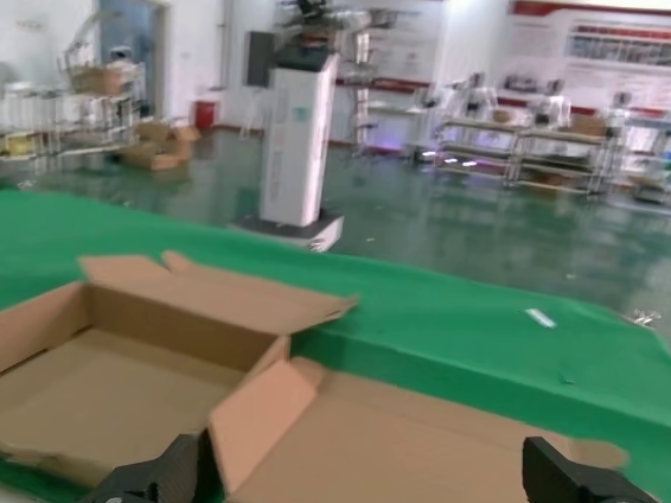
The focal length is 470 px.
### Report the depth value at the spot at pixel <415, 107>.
6.16 m

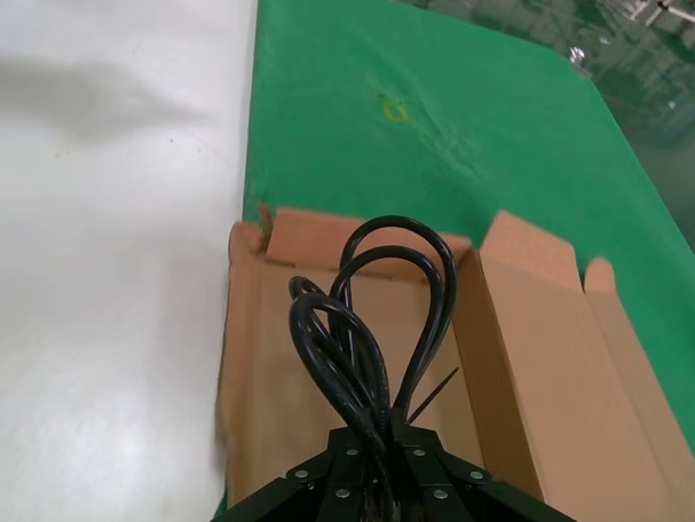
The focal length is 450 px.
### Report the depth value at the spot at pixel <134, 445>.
0.28 m

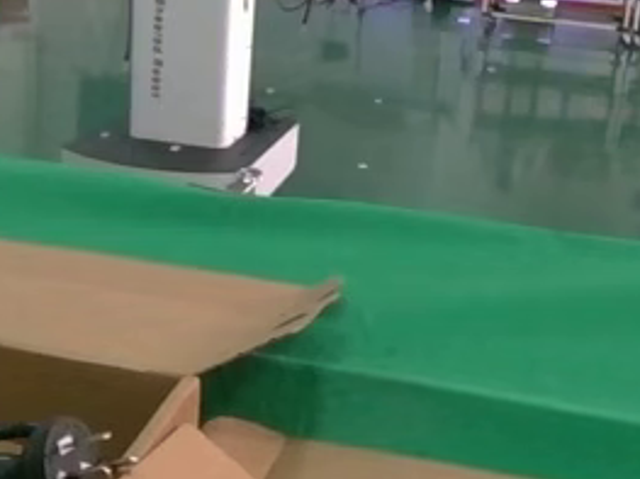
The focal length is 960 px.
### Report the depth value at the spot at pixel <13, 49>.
4.69 m

